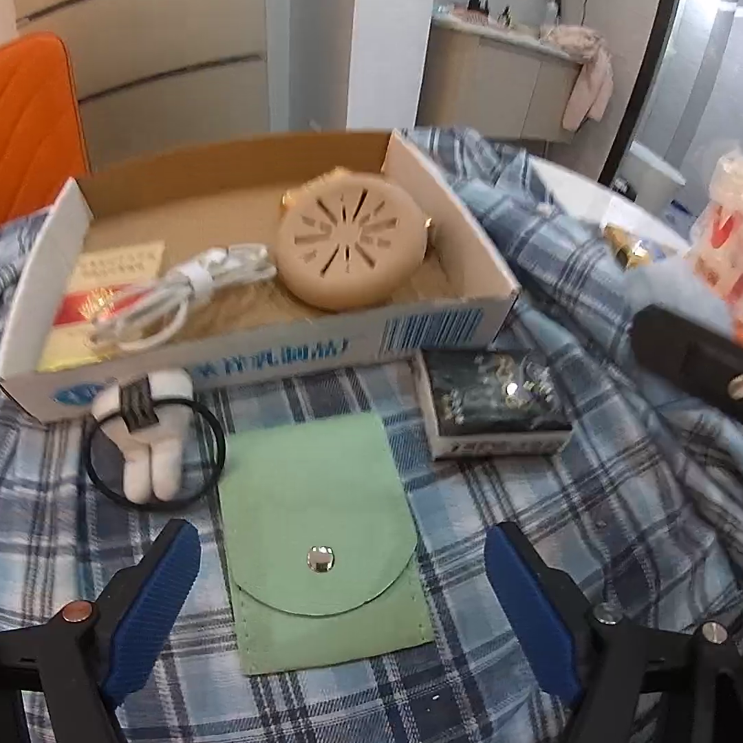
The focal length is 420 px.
Let me check the distance from the box at (x=216, y=195) to the green pouch at (x=300, y=487). In centimetres, please. Roughly is fine.

~23 cm

width of the green pouch, in centimetres? Roughly is fine.

~7 cm

Looking at this photo, what's the depth of the box at (x=216, y=195), in centimetres? Roughly is fine.

~27 cm

